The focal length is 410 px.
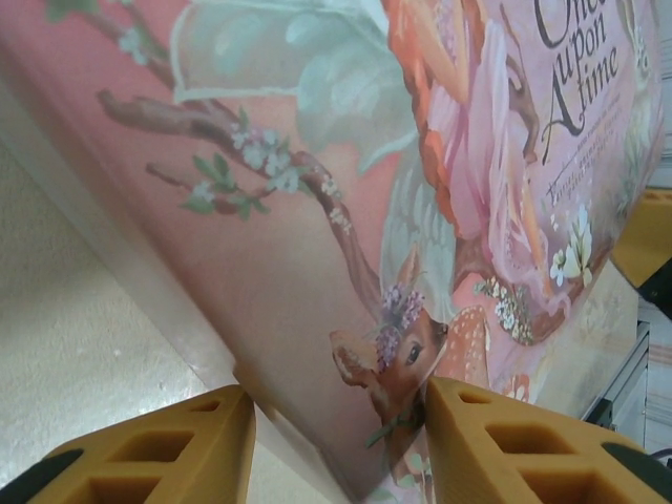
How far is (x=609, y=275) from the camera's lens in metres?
0.47

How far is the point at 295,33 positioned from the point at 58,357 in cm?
11.3

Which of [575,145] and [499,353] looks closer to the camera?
[499,353]

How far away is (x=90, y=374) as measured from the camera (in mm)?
123

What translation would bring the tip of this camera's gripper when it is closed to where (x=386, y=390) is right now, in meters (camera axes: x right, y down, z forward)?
(0.010, -0.006, -0.013)

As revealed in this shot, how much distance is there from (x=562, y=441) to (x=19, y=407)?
0.13 m

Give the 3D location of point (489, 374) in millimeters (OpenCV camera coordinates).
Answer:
(43, 34, 110)

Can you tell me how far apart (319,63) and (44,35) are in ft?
0.12

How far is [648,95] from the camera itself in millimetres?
187

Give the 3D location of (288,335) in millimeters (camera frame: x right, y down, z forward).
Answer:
(-7, 13, 64)

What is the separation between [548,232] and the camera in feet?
0.43

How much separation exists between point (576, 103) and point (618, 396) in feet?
1.85

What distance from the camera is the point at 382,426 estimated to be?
81mm

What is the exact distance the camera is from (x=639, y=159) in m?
0.19

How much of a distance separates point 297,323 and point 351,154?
0.03m

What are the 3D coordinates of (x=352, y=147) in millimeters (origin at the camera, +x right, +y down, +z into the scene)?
(3, -17, 69)

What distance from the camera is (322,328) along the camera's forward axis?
0.224 ft

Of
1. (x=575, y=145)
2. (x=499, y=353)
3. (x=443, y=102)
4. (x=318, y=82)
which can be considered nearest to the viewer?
(x=318, y=82)

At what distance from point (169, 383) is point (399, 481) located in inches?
3.46

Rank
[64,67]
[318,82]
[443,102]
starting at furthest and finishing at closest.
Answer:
[443,102] → [318,82] → [64,67]

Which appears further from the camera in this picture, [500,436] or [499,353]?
[499,353]

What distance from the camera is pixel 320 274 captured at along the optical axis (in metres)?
0.07

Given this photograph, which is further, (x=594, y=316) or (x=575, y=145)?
(x=594, y=316)

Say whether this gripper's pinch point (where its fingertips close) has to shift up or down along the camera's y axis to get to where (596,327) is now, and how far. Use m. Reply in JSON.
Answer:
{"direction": "down", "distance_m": 0.053}

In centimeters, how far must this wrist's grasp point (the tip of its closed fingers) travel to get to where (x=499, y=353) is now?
5.0

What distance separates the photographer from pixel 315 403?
69 millimetres

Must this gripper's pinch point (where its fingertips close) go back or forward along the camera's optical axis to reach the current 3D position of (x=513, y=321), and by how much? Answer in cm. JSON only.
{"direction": "forward", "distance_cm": 2.4}
